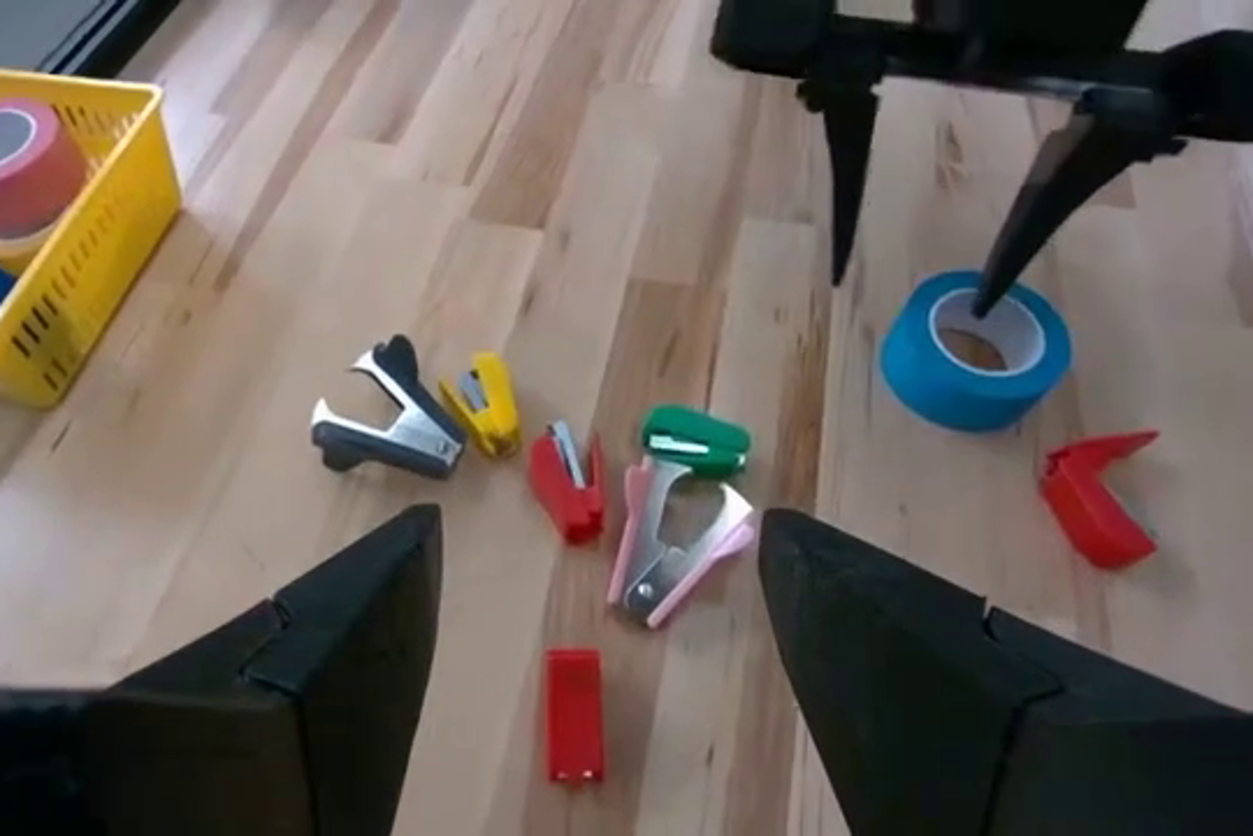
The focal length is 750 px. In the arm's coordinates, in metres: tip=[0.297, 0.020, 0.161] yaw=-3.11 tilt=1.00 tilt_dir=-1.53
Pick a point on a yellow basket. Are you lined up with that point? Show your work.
Yellow basket: pixel (17, 363)
Where the gripper would land if lowered vertically: (581, 779)
Offset right in the image ≈ -0.212 m
Offset up in the image ≈ 0.140 m
Image right, in the arm's axes = (cos(yaw), sin(yaw)) = (cos(-3.11), sin(-3.11)) = (-1.000, -0.032)
Image up, in the arm's axes = (-sin(yaw), cos(yaw)) = (0.032, -1.000)
Move = offset right * image right + offset up * image up = -0.212 * (-1.000, -0.032) + 0.140 * (0.032, -1.000) = (0.216, -0.133) m
Target = tip + move = (0.297, 0.020) + (0.216, -0.133) = (0.513, -0.113) m
Distance to move = sqrt(0.216^2 + (-0.133)^2) = 0.254 m
Lined up (within 0.02 m)? 0.254 >= 0.02, so no
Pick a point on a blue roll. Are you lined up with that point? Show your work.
Blue roll: pixel (973, 398)
Where the gripper would land if lowered vertically: (581, 779)
Offset right in the image ≈ 0.148 m
Offset up in the image ≈ 0.124 m
Image right, in the arm's axes = (cos(yaw), sin(yaw)) = (cos(-3.11), sin(-3.11)) = (-1.000, -0.032)
Image up, in the arm's axes = (-sin(yaw), cos(yaw)) = (0.032, -1.000)
Move = offset right * image right + offset up * image up = 0.148 * (-1.000, -0.032) + 0.124 * (0.032, -1.000) = (-0.144, -0.129) m
Target = tip + move = (0.297, 0.020) + (-0.144, -0.129) = (0.153, -0.109) m
Distance to move = sqrt((-0.144)^2 + (-0.129)^2) = 0.193 m
Lined up (within 0.02 m)? 0.193 >= 0.02, so no
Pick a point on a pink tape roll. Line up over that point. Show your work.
Pink tape roll: pixel (3, 166)
Where the gripper would land if lowered vertically: (581, 779)
Offset right in the image ≈ -0.240 m
Offset up in the image ≈ 0.228 m
Image right, in the arm's axes = (cos(yaw), sin(yaw)) = (cos(-3.11), sin(-3.11)) = (-1.000, -0.032)
Image up, in the arm's axes = (-sin(yaw), cos(yaw)) = (0.032, -1.000)
Move = offset right * image right + offset up * image up = -0.240 * (-1.000, -0.032) + 0.228 * (0.032, -1.000) = (0.247, -0.220) m
Target = tip + move = (0.297, 0.020) + (0.247, -0.220) = (0.544, -0.200) m
Distance to move = sqrt(0.247^2 + (-0.220)^2) = 0.331 m
Lined up before the move (within 0.02 m)? 0.331 >= 0.02, so no
